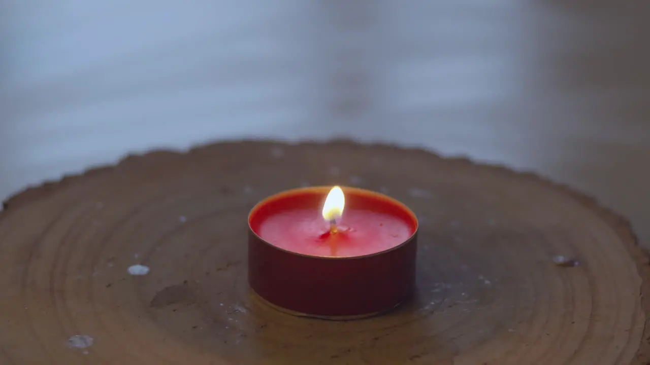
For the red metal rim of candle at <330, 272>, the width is 1.4 inches.
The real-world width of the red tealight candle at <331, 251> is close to 1.5 inches.
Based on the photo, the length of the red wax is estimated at 1.6 inches.
